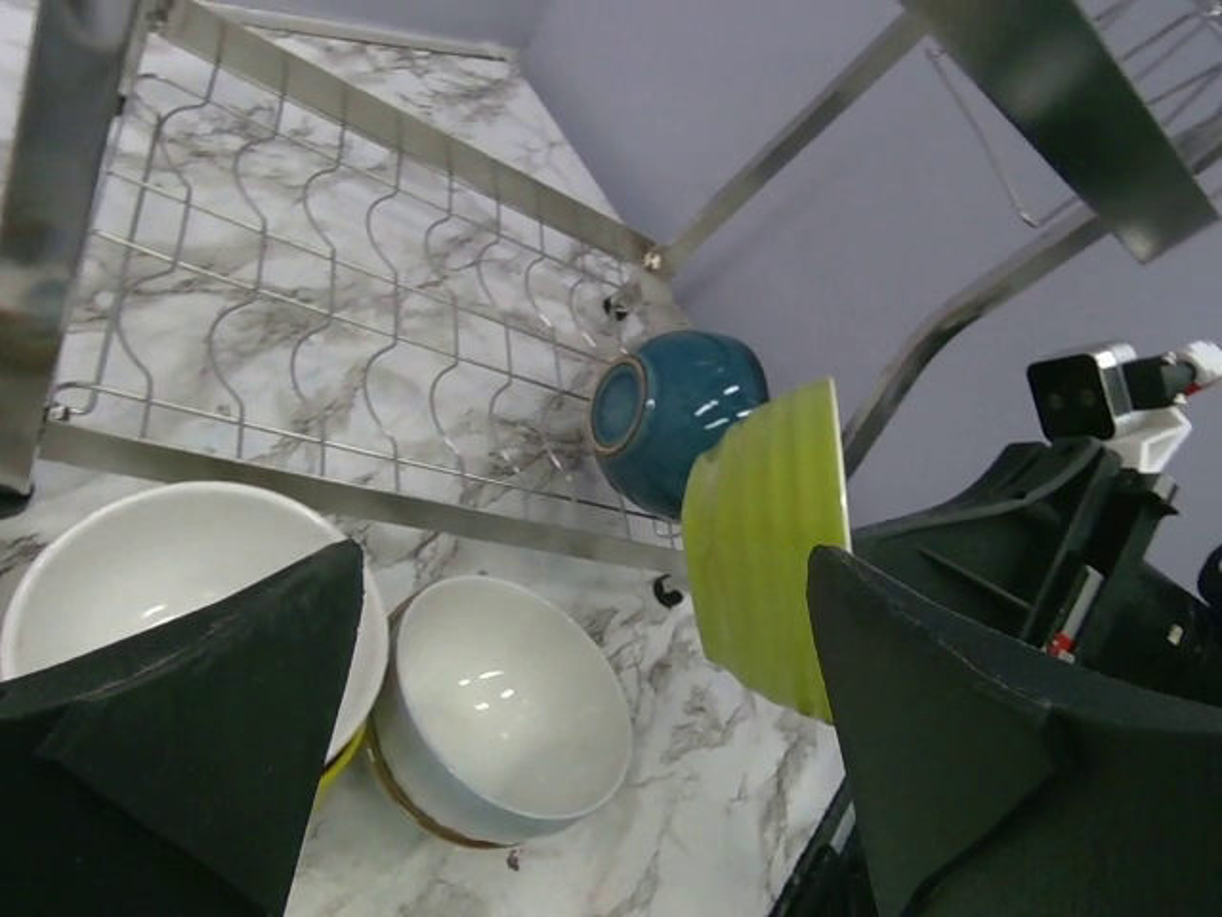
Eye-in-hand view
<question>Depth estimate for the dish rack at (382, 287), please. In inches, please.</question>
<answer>about 19.9 inches</answer>
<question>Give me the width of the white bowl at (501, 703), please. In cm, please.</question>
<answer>about 11.1 centimetres</answer>
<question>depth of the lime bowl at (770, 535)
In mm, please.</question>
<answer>about 207 millimetres</answer>
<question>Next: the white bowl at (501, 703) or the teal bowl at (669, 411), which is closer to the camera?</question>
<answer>the white bowl</answer>
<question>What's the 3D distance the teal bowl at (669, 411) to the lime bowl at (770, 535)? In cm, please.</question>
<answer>about 22.2 centimetres</answer>
